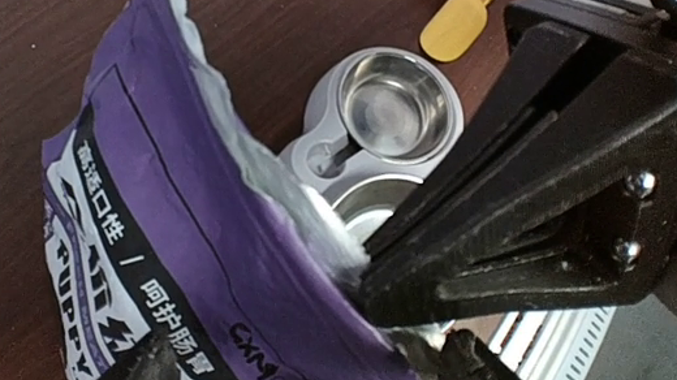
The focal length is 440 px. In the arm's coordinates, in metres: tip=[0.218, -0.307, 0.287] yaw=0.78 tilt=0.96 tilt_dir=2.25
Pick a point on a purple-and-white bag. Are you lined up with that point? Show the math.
Purple-and-white bag: at (184, 236)
Going straight down, the gripper lands at: (308, 356)
Gap right in the image ≈ -0.033 m
Gap up in the image ≈ 0.031 m
Image right, in the arm's axes = (cos(yaw), sin(yaw)) = (cos(0.78), sin(0.78)) = (0.711, 0.703)
Image up, in the arm's axes = (-sin(yaw), cos(yaw)) = (-0.703, 0.711)
Move = gap right × image right + gap up × image up = -0.033 × (0.711, 0.703) + 0.031 × (-0.703, 0.711) = (-0.045, -0.001) m
New position = tip + move = (0.218, -0.307) + (-0.045, -0.001) = (0.173, -0.308) m
Distance to move = √((-0.045)² + (-0.001)²) = 0.045 m
Lined up (within 0.02 m)? 0.045 ≥ 0.02, so no
